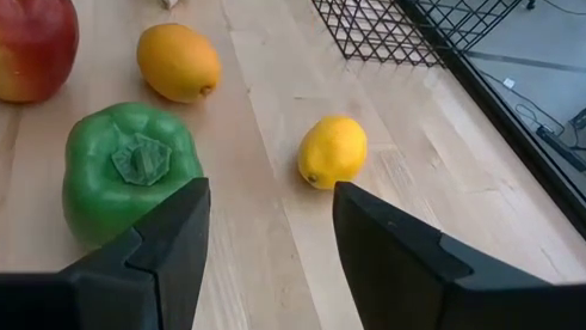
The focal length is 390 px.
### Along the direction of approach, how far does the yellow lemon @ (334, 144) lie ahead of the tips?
17.2 cm

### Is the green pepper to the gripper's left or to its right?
Left

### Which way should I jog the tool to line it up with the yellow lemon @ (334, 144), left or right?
Right

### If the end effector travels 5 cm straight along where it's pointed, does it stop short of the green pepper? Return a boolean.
True

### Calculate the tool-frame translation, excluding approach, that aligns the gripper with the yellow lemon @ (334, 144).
Right by 6.2 cm; down by 5.8 cm

